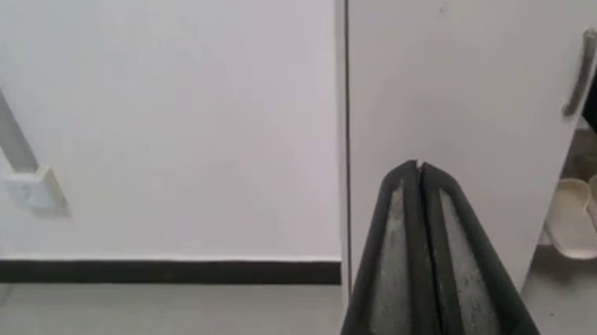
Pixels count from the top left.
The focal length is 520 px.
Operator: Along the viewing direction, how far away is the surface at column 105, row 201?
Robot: It's 103.2 centimetres away.
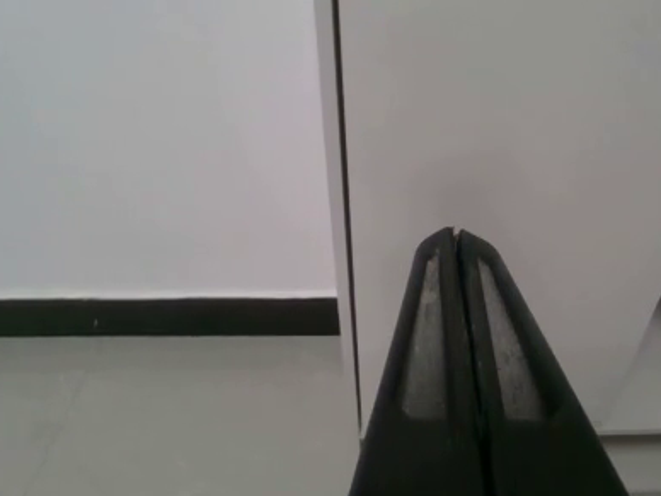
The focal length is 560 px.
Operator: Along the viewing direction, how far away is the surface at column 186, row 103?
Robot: It's 63.7 centimetres away.
